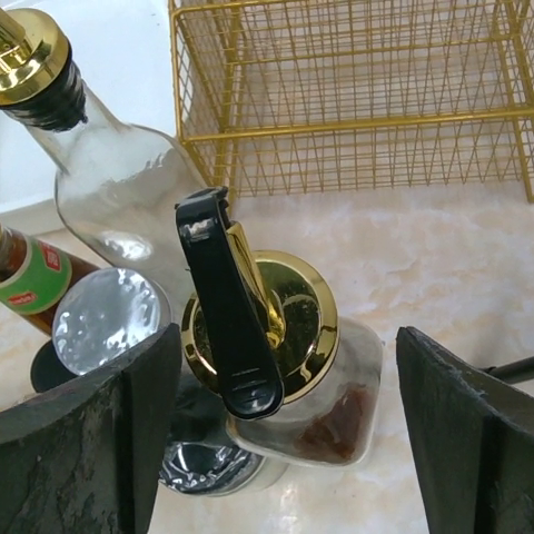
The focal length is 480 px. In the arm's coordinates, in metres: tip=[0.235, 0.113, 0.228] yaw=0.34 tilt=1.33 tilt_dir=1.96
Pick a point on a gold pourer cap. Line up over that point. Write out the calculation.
Gold pourer cap: pixel (17, 49)
Where the gripper would land: (287, 336)
Offset right in the image ~ -0.078 m
Offset up in the image ~ 0.080 m
Image right, in the arm's axes = (cos(yaw), sin(yaw)) = (cos(0.34), sin(0.34)) = (0.943, 0.333)
Image up, in the arm's axes = (-sin(yaw), cos(yaw)) = (-0.333, 0.943)
Move = offset right * image right + offset up * image up = -0.078 * (0.943, 0.333) + 0.080 * (-0.333, 0.943) = (-0.100, 0.049) m
Target = tip + move = (0.235, 0.113) + (-0.100, 0.049) = (0.135, 0.162) m
Distance to move = sqrt((-0.100)**2 + 0.049**2) = 0.111 m
Lined up before moving (within 0.02 m)? 0.111 >= 0.02, so no
